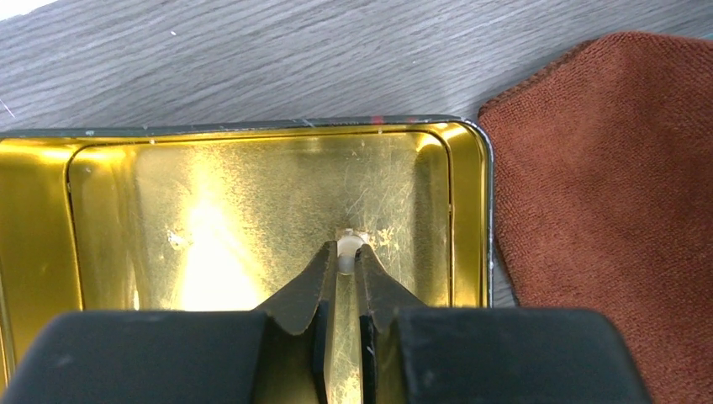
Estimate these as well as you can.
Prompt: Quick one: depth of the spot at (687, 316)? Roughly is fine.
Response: It's 123 millimetres away.

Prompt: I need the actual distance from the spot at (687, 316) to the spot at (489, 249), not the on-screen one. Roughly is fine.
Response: 75 millimetres or so.

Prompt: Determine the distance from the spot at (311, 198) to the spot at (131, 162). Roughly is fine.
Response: ~81 millimetres

